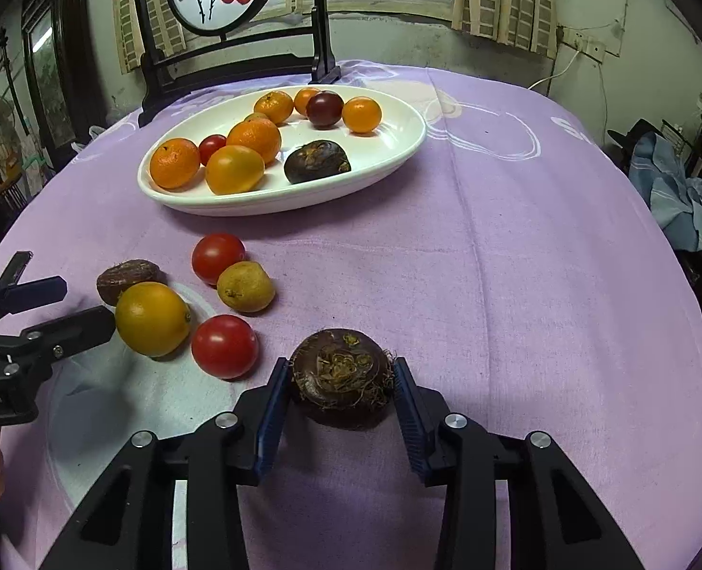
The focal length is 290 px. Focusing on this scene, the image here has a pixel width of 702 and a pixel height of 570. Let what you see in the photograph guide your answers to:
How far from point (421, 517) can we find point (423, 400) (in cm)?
5.4

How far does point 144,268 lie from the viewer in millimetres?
135

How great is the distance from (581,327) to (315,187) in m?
0.17

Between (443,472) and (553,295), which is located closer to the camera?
(443,472)

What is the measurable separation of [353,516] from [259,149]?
23.4 cm

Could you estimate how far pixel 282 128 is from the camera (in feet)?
0.89

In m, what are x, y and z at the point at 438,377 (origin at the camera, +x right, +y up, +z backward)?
(0.039, -0.041, -0.124)

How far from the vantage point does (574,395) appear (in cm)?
10.8

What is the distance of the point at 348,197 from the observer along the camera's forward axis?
20.0cm

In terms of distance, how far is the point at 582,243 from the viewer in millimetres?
168

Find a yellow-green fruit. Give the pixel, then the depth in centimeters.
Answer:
(245, 286), 13.1 centimeters

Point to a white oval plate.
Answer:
[407, 133]

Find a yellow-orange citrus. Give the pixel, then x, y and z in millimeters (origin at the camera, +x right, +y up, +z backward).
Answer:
(152, 319), at (-91, -15, -112)

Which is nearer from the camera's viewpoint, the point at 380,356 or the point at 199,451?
the point at 199,451

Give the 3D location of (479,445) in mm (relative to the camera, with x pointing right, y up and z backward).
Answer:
(35, -42, -64)

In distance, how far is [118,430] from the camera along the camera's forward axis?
10.2cm

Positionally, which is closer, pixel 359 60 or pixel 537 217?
pixel 537 217

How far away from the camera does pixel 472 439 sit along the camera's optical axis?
66mm

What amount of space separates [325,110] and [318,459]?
27.9 cm

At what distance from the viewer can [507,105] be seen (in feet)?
1.06
